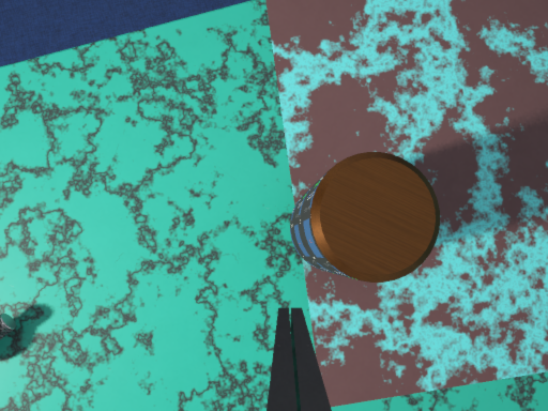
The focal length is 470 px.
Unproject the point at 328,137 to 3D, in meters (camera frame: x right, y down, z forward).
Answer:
(0.041, -0.052, 0.359)

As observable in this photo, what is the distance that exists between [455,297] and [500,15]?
22.8cm

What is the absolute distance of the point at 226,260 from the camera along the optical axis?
1.135 feet

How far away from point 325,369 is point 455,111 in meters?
0.221

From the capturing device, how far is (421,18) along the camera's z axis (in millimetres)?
372

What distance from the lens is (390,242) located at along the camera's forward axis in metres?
0.230

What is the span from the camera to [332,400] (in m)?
0.340

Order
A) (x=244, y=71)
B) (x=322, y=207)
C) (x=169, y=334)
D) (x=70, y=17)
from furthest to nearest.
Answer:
(x=70, y=17), (x=244, y=71), (x=169, y=334), (x=322, y=207)

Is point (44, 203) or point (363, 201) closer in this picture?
point (363, 201)

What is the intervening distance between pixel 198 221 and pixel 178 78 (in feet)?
0.361

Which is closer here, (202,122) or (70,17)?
(202,122)

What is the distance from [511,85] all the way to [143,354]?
349 millimetres

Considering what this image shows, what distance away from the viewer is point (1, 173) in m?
0.342

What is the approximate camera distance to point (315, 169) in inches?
14.00

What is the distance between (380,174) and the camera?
23.3 cm

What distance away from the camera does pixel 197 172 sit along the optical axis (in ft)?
1.151

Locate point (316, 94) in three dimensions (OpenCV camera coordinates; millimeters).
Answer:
(33, -86, 361)
